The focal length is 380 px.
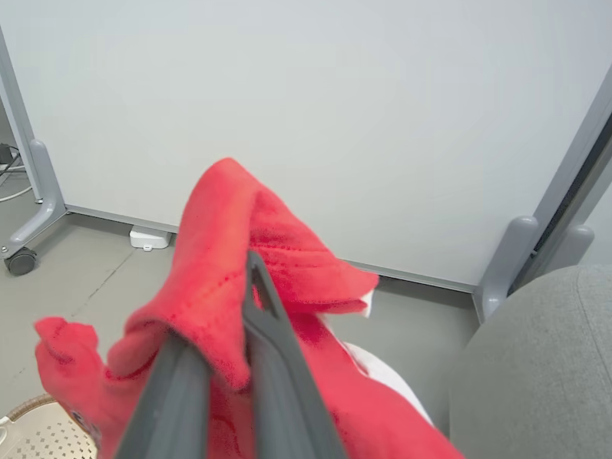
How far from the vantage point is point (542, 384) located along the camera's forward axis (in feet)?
1.101

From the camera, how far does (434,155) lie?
62.7 centimetres

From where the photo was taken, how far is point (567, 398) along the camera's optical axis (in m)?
0.309

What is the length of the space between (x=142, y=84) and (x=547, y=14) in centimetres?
59.2

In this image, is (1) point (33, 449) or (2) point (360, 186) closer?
(1) point (33, 449)

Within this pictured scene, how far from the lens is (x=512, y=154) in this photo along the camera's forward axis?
0.609m

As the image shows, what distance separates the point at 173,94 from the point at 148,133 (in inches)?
3.94

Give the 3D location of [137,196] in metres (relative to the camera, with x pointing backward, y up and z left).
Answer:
(-0.773, 0.073, 0.369)

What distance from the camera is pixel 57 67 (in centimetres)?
62.9

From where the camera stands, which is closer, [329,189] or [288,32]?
[288,32]

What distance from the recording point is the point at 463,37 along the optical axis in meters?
0.532

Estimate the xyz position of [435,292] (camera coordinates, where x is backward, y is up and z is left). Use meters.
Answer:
(-0.850, -0.134, -0.268)

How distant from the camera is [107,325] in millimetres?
652

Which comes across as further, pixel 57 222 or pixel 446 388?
pixel 57 222

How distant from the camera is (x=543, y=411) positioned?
32.0cm

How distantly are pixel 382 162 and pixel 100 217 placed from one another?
647 millimetres

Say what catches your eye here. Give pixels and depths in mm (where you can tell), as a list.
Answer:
- red garment (222, 275)
- white partition (283, 84): 597 mm

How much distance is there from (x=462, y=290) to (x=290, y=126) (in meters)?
0.452
